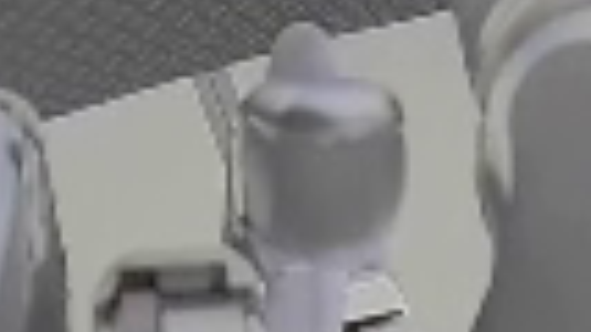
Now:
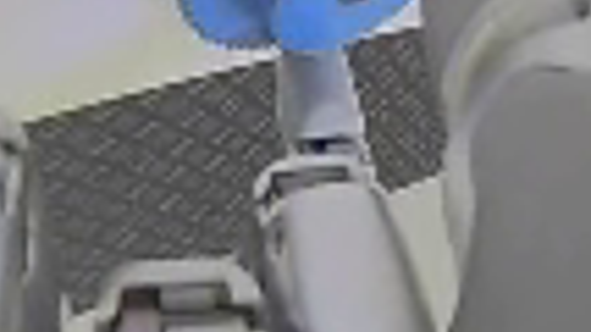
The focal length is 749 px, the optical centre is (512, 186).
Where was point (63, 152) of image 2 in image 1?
out of view
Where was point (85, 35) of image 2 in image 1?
out of view
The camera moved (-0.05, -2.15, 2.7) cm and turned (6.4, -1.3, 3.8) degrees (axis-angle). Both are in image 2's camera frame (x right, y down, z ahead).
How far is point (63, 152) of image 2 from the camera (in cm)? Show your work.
Match in image 1: out of view, so can't triangulate
Depth ≈ 15.9 cm
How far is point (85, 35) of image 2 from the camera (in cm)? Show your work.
Match in image 1: out of view, so can't triangulate
Depth ≈ 13.0 cm
